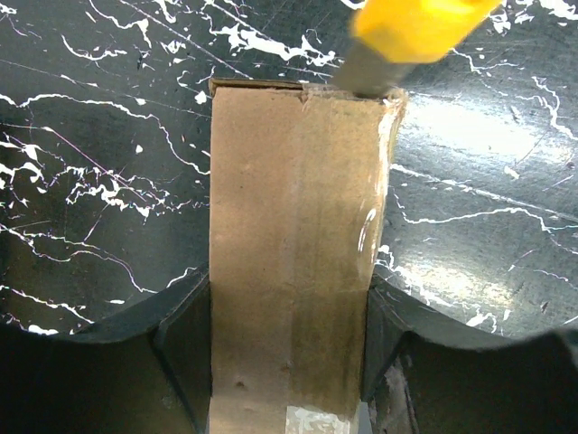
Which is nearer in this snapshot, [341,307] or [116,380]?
[116,380]

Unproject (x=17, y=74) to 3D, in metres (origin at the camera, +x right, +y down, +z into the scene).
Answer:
(-0.162, -0.087, 0.207)

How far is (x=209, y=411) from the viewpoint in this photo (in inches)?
4.80

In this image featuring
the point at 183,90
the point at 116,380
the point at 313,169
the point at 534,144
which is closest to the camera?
the point at 116,380

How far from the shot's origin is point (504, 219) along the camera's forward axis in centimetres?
18.0

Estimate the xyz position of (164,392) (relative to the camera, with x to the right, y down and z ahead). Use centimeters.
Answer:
(-2.8, 3.8, 7.7)

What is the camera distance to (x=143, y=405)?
0.067 m

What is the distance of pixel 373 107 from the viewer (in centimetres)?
9.7

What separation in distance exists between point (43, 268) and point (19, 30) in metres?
0.146

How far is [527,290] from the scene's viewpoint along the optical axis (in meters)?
0.186

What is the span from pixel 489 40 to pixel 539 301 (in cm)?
13.6

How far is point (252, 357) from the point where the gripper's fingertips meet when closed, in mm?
43

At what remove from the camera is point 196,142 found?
198 millimetres

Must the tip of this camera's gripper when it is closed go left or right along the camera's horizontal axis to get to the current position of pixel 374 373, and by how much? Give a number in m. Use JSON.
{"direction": "right", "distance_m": 0.027}

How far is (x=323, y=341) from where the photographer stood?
0.113 m

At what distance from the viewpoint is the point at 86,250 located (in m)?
0.227

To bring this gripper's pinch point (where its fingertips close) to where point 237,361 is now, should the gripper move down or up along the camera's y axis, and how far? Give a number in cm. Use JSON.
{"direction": "down", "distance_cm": 2.8}

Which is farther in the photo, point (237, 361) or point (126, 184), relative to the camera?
point (126, 184)

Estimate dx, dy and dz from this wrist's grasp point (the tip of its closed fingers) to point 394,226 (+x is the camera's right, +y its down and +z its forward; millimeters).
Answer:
(58, -16, 41)

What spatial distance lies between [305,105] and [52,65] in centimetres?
18.6

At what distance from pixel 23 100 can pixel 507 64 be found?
0.268m

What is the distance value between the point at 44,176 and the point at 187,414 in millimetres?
196

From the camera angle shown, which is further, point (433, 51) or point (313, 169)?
point (313, 169)

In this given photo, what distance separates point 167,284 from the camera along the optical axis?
222mm

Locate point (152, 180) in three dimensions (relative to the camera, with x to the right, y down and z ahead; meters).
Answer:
(-0.082, -0.024, 0.208)

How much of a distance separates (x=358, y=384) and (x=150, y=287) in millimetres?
157

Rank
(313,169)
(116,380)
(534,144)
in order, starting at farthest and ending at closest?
(534,144)
(313,169)
(116,380)
